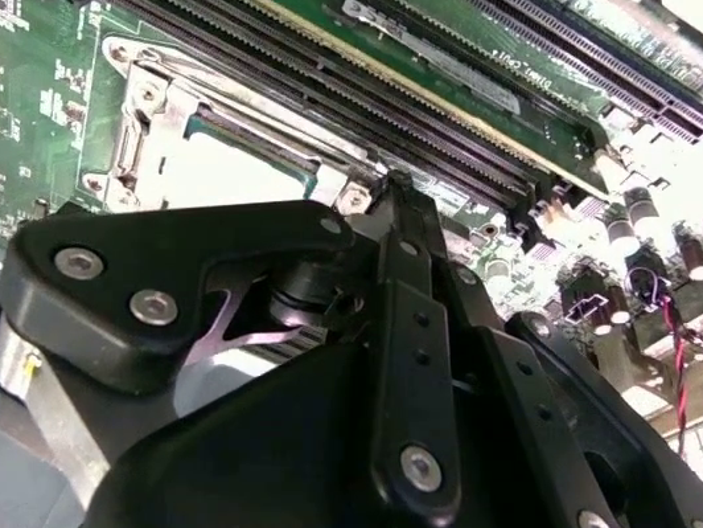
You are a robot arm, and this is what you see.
[request] Is the separation between pixel x=197, y=298 and the camera under 1 in? True or false?
[reply] False
[request] Depth to pixel x=254, y=473, please.
[reply] 2.5 in
[request] Camera-to-pixel x=36, y=395 range?
[reply] 3.0 in
[request] Could you estimate how far pixel x=196, y=61 is from the camera?
[reply] 5.8 in
[request] From the camera, how far is pixel x=276, y=93?
[reply] 5.9 in
